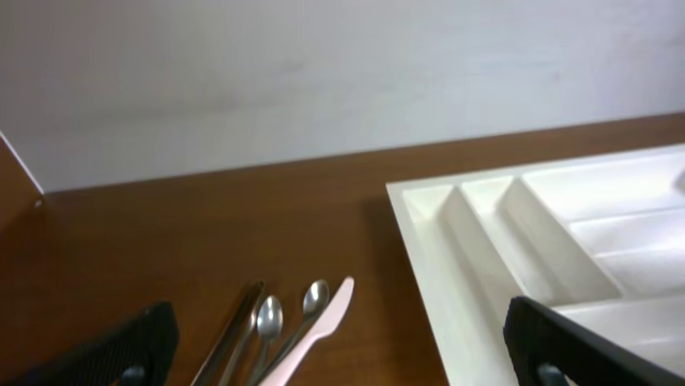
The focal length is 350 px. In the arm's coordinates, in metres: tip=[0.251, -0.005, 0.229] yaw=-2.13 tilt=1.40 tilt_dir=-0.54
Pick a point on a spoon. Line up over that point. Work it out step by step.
Spoon: at (270, 316)
Going straight down, the gripper lands: below the picture
Error right in the picture ≈ -0.095 m
Error up in the picture ≈ 0.158 m
Picture right, in the arm's axes = (cos(yaw), sin(yaw)) = (cos(-2.13), sin(-2.13)) = (-0.531, -0.848)
Picture up, in the arm's axes = (-sin(yaw), cos(yaw)) = (0.848, -0.531)
Move = error right * picture right + error up * picture up = -0.095 * (-0.531, -0.848) + 0.158 * (0.848, -0.531) = (0.184, -0.003) m
Target = tip + move = (0.251, -0.005) + (0.184, -0.003) = (0.435, -0.008) m
Distance to move = sqrt(0.184^2 + (-0.003)^2) = 0.184 m
Lined up before moving (within 0.02 m)? 0.184 >= 0.02, so no
